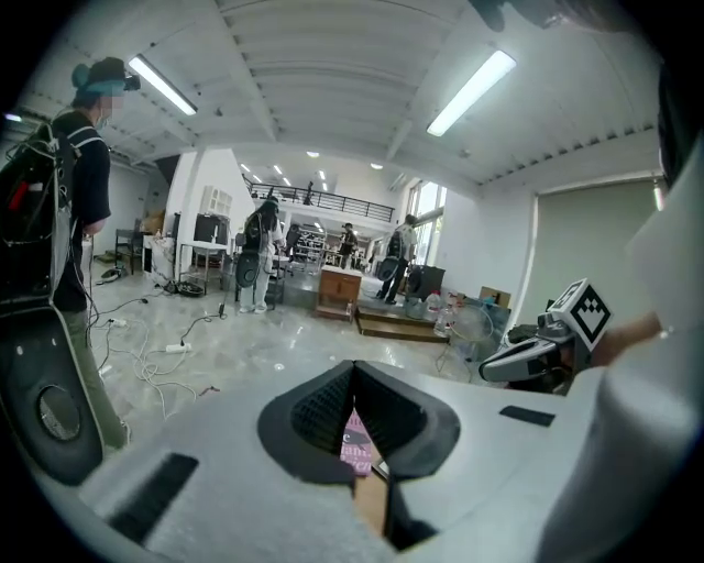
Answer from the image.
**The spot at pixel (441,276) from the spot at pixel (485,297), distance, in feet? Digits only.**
3.5

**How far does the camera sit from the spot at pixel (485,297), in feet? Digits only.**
7.5

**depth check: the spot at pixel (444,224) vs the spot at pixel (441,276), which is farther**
spot at pixel (444,224)

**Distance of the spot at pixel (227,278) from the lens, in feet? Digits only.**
8.7

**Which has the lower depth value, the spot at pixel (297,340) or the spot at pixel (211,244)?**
spot at pixel (297,340)

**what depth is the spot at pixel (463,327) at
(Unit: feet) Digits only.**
6.8

